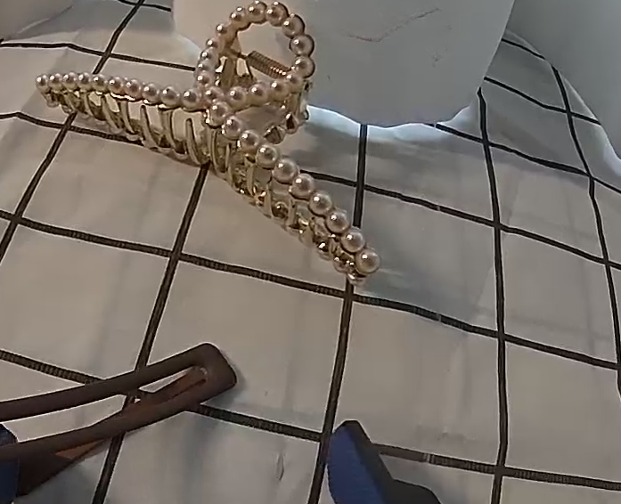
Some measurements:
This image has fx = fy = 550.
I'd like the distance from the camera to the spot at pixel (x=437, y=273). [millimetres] ~158 mm
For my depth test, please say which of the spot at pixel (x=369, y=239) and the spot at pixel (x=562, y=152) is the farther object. The spot at pixel (x=562, y=152)
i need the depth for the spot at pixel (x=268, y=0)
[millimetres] ~147 mm
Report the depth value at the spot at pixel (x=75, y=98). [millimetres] ~156 mm
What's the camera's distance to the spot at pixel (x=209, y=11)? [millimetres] ~165 mm
